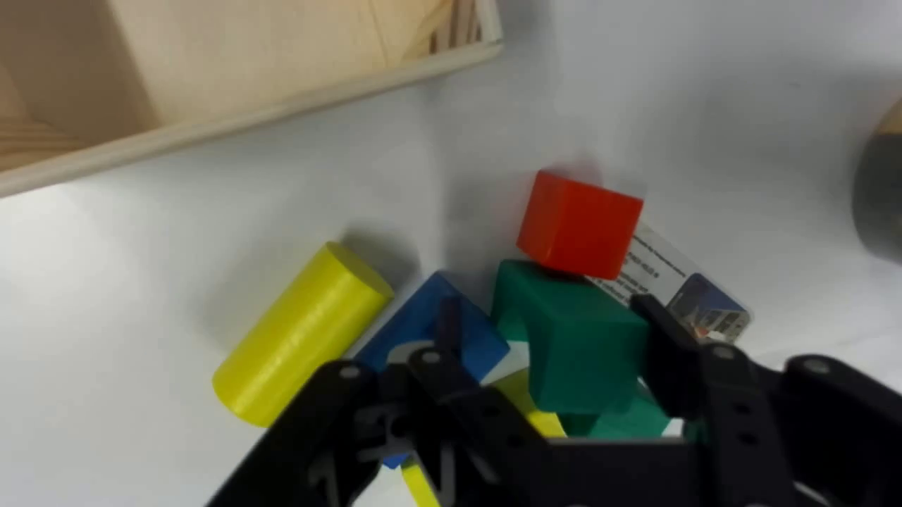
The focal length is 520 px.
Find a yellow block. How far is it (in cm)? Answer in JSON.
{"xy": [336, 296], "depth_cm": 15.9}
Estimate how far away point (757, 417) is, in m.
0.093
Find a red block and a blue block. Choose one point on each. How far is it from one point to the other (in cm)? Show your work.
Red block: pixel (581, 219), depth ≈ 16.8 cm
Blue block: pixel (409, 328), depth ≈ 17.2 cm
Difference across the image ≈ 6.7 cm
Depth difference = 17.2 - 16.8 = 0.4 cm
Straight-line distance = sqrt(difference across the image^2 + depth difference^2) = sqrt(6.7^2 + 0.4^2) = 6.7 cm
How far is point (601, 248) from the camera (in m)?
0.172
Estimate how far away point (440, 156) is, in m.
0.182
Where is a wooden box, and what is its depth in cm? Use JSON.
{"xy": [139, 76], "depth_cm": 15.4}
